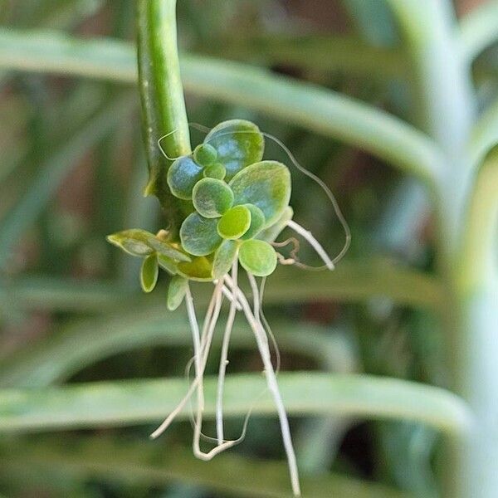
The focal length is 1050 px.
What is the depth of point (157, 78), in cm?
11.6
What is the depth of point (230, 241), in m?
0.117
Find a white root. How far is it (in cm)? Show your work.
Pixel: (202, 361)
Endpoints: (218, 281), (295, 495)
Apparent size = √((295 − 218)² + (495 − 281)²) = 227 px
Real size ≈ 3.0 cm
Depth = focal length × real size ÷ apparent size = 1050 × 3.0 ÷ 227 = 13.9 cm
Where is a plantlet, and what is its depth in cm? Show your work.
Pixel: (221, 249)
Endpoints: (214, 455), (224, 123)
Apparent size = √((224 − 214)² + (455 − 123)²) = 332 px
Real size ≈ 3.8 cm
Depth = focal length × real size ÷ apparent size = 1050 × 3.8 ÷ 332 = 12.0 cm
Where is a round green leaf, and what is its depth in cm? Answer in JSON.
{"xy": [264, 188], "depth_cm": 12.0}
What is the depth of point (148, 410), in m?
0.172
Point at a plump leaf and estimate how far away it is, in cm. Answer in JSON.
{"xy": [145, 244], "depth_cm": 12.0}
